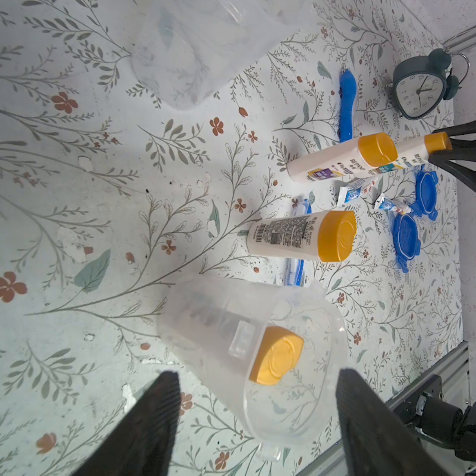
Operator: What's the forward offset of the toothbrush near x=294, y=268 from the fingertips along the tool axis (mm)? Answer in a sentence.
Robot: The fingertips would draw level with the toothbrush near x=294, y=268 after a forward move of 209mm.
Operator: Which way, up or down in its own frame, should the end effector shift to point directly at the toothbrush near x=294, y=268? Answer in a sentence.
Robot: To aim directly at the toothbrush near x=294, y=268, the end effector must shift, in its own frame, down.
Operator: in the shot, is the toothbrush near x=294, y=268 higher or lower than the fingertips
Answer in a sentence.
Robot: In the shot, the toothbrush near x=294, y=268 appears higher than the fingertips.
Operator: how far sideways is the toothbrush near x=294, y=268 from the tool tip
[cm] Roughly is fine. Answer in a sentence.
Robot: The TCP must translate sideways to align with the toothbrush near x=294, y=268, by 3cm to the right.
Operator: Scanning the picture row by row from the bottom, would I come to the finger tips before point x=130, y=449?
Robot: No.
